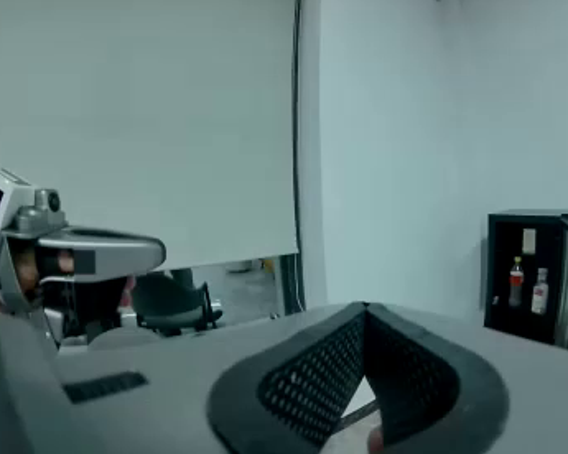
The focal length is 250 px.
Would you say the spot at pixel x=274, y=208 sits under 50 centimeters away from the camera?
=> No
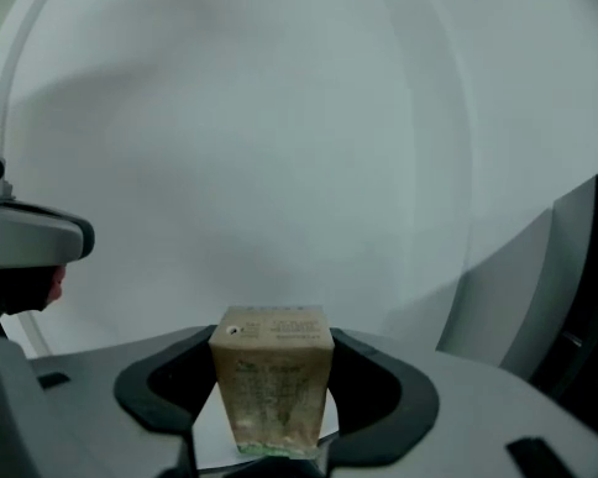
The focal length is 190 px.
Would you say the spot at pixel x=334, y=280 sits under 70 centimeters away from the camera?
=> Yes
